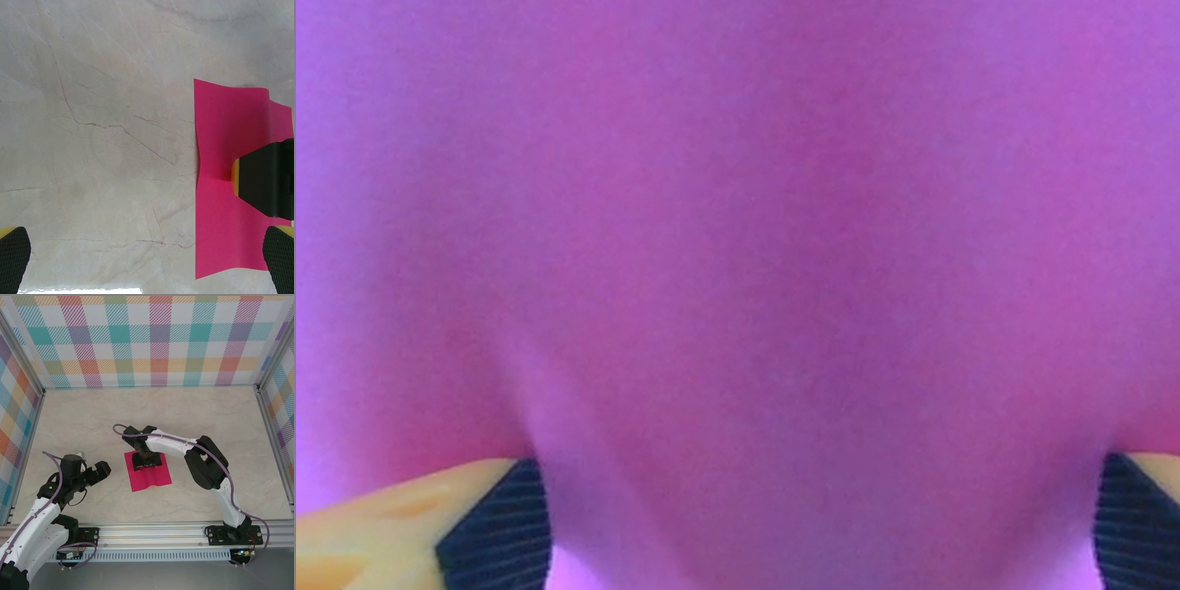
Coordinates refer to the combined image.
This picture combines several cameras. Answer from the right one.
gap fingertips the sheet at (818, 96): 46 millimetres.
